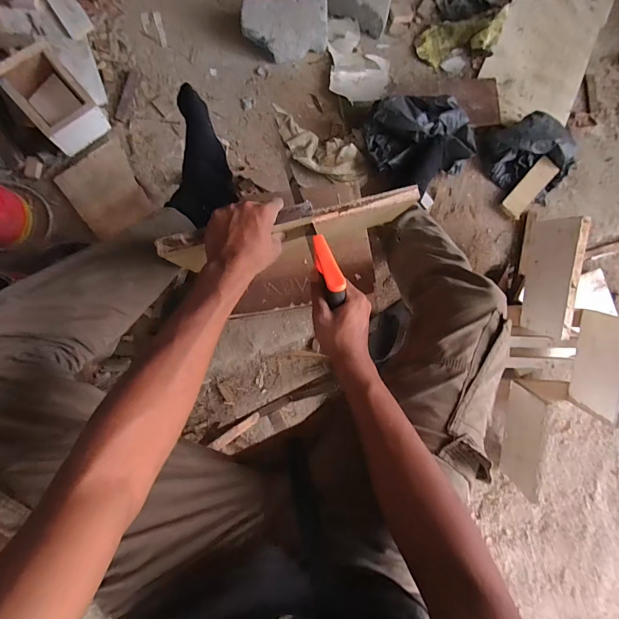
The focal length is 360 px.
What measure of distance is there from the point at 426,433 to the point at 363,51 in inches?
37.90

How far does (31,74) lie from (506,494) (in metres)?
1.517

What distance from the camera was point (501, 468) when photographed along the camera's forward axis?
3.115ft

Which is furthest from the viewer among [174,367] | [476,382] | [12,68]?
[12,68]

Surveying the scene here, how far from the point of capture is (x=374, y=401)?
414 mm

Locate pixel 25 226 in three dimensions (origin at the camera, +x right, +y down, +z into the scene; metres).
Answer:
(-0.675, -0.196, 0.886)

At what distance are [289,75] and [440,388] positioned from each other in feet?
2.842

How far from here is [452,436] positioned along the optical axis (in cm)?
42.1

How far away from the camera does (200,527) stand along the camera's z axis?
1.342ft

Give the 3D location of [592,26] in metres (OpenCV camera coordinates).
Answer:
(0.783, -0.780, 0.974)

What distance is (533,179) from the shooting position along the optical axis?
92.4 centimetres

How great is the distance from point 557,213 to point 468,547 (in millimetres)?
923

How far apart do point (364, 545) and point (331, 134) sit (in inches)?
34.76

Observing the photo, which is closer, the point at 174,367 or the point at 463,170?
the point at 174,367

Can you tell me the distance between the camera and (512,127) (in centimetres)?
87.9

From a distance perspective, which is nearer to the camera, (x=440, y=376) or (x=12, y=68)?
(x=440, y=376)

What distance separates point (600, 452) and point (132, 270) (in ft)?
4.096

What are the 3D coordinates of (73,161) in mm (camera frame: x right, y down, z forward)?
(-564, -355, 890)

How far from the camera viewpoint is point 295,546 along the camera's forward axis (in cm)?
36.9

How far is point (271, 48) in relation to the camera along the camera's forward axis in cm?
88.6

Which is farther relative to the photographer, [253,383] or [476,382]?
[253,383]

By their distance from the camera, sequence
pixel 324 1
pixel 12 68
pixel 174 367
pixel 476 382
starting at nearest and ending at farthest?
pixel 174 367 < pixel 476 382 < pixel 12 68 < pixel 324 1

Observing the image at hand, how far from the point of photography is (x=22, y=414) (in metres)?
0.410
